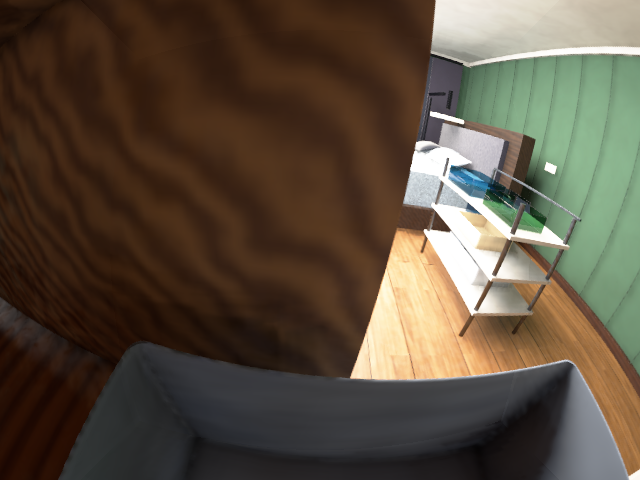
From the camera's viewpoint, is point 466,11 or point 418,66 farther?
point 466,11

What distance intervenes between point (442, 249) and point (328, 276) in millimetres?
2109

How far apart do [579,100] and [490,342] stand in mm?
2885

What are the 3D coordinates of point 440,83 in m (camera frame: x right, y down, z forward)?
(2.388, -3.102, 4.298)

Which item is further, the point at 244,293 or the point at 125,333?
the point at 125,333

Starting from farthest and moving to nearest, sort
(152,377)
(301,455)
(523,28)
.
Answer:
(523,28) > (301,455) > (152,377)

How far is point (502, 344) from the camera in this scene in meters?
1.41

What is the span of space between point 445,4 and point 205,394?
11.963 feet

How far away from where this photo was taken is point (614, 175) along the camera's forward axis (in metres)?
1.37

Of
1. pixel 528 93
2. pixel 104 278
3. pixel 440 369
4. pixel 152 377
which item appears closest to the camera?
pixel 152 377

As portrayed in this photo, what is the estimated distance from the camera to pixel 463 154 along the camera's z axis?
3.31 metres

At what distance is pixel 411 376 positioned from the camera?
4.023 ft

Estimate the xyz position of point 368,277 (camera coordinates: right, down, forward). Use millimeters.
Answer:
(28, 22, 152)

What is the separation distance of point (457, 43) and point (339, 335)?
501.0cm

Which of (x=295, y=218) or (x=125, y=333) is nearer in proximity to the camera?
(x=295, y=218)

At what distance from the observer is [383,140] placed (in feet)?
0.38

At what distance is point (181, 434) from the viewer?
0.531 feet

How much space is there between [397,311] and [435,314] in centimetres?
28.2

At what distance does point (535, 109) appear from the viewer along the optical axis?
8.184ft

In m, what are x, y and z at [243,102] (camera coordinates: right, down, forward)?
(-0.035, -0.063, 0.109)

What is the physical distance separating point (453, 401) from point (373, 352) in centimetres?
135.2

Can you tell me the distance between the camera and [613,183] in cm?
139.1

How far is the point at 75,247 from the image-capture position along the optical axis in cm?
15.6
